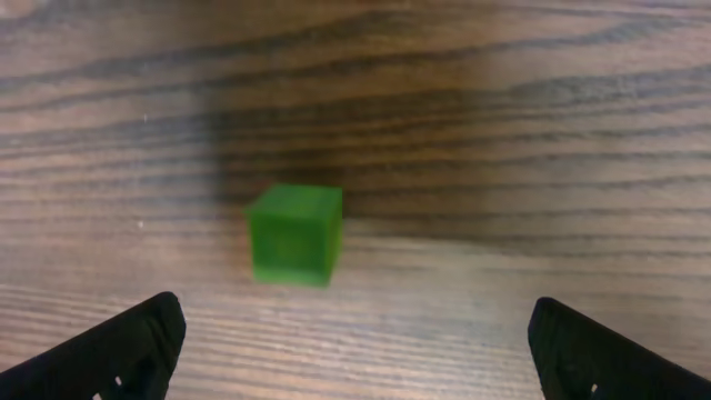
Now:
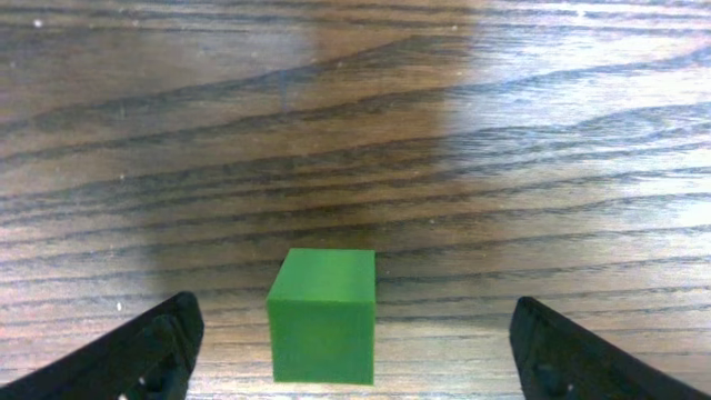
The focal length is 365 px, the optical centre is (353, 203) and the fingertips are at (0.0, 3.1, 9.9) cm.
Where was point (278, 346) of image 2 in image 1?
[256, 247]
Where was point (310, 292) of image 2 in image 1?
[282, 210]
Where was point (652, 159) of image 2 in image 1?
[573, 122]
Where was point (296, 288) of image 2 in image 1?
[272, 208]
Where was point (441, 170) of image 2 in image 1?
[396, 124]
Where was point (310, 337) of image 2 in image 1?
[280, 242]
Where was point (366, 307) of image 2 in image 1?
[323, 223]
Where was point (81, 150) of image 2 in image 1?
[115, 95]
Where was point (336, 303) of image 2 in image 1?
[300, 219]
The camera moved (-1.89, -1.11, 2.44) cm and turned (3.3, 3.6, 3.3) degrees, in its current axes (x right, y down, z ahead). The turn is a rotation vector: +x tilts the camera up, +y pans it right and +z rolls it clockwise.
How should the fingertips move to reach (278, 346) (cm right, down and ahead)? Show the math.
Match in image 1: (256, 247)
Lens distortion: small
With the camera's turn undone = (256, 247) rotated by (-3.3, -3.6, -3.3) degrees = (233, 276)
Disparity in y = 276 - 346 = -70 px
Pixels from centre = 276 - 203 = 73 px
Depth = (focal length · move down - pixels from centre · move ahead) / disparity = (365 · (-1.11) - 73 · 2.44) / (-70) = (-405.15 - 178.12) / (-70) = -583.27 / (-70) = 8.3 cm
Right of the camera = (x - centre x) · depth / focal length = (278 - 353) · 8.3 / 365 = -1.7 cm
Down from the camera = (y - centre y) · depth / focal length = (346 - 203) · 8.3 / 365 = 3.3 cm
From the fingertips = (right, down, depth) - fingertips = (-1.7, 3.3, 8.3) - (0.0, 3.1, 9.9) = (-1.7, 0.2, -1.6) cm
Would closing now pinch that exact spot? yes
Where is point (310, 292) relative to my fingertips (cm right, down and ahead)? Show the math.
Match in image 1: (282, 210)
Lens distortion: small
With the camera's turn undone = (282, 210) rotated by (-3.3, -3.6, -3.3) degrees = (259, 236)
Disparity in y = 236 - 292 = -56 px
Pixels from centre = 236 - 203 = 33 px
Depth = (focal length · move down - pixels from centre · move ahead) / disparity = (365 · (-1.11) - 33 · 2.44) / (-56) = (-405.15 - 80.52) / (-56) = -485.67 / (-56) = 8.7 cm
Right of the camera = (x - centre x) · depth / focal length = (310 - 353) · 8.7 / 365 = -1.0 cm
Down from the camera = (y - centre y) · depth / focal length = (292 - 203) · 8.7 / 365 = 2.1 cm
From the fingertips = (right, down, depth) - fingertips = (-1.0, 2.1, 8.7) - (0.0, 3.1, 9.9) = (-1.0, -1.0, -1.2) cm
Would closing now pinch that exact spot? maybe
